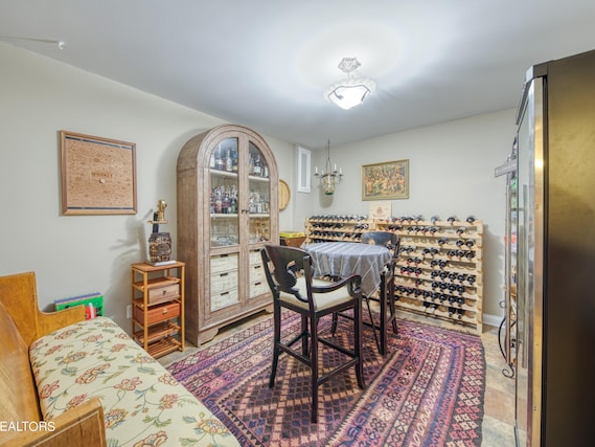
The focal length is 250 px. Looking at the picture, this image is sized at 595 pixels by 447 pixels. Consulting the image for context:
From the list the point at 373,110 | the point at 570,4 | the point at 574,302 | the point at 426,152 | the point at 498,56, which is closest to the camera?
the point at 574,302

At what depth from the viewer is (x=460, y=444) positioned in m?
1.41

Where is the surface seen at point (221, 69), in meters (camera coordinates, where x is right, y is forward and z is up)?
(-0.65, 2.07, 1.30)

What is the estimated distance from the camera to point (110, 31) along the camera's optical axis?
64.6 inches

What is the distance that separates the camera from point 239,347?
94.6 inches

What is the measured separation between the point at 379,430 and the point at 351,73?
8.54 feet

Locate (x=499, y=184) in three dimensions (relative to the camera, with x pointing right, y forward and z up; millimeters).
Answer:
(2394, 2945, 460)

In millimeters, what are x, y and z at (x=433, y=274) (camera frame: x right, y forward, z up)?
(1722, 3141, -650)

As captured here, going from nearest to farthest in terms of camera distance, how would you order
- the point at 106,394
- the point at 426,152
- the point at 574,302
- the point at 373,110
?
the point at 574,302
the point at 106,394
the point at 373,110
the point at 426,152

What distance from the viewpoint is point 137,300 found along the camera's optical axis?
7.65 ft

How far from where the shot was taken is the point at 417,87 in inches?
93.0

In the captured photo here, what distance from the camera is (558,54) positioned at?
1.90 meters

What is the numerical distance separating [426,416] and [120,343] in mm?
1976

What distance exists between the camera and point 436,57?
1.90 m

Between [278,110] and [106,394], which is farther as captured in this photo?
[278,110]

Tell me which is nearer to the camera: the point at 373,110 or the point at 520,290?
the point at 520,290

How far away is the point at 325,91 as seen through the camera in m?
2.14

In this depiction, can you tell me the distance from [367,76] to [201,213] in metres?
2.00

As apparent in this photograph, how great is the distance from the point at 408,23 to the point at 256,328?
299 cm

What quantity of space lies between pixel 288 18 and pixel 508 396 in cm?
297

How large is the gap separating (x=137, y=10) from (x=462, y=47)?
7.17ft

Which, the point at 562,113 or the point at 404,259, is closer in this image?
the point at 562,113

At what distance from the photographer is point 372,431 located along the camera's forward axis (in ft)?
4.88
